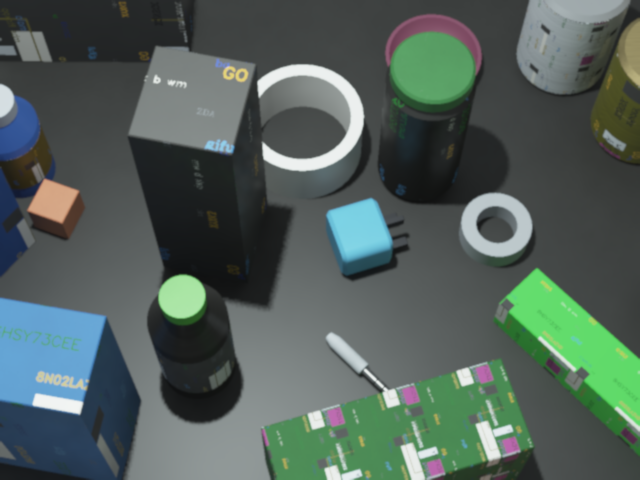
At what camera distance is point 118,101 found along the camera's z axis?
40.28 inches

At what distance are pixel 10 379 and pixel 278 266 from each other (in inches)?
10.79

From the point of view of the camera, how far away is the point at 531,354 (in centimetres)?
92.7

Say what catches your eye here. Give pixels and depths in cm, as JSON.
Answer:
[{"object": "plug", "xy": [362, 236], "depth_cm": 93.1}, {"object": "box", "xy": [201, 161], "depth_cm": 78.5}]

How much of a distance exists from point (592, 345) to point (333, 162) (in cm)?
23.6

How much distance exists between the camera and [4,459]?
34.74 inches

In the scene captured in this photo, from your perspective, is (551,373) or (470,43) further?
(470,43)

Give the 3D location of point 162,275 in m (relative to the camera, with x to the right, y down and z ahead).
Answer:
(-0.122, 0.027, 0.957)

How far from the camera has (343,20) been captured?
3.470ft

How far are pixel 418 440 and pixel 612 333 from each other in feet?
0.690

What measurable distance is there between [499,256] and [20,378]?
38.1 centimetres

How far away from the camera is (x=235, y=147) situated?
0.777m

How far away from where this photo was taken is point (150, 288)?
953 millimetres

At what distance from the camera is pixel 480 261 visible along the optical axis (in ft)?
3.149

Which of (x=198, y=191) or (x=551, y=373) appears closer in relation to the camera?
(x=198, y=191)

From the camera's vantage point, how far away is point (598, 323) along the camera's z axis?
2.960ft

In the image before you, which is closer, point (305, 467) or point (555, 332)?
point (305, 467)

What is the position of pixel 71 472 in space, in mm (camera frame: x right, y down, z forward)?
(-177, 165, 881)
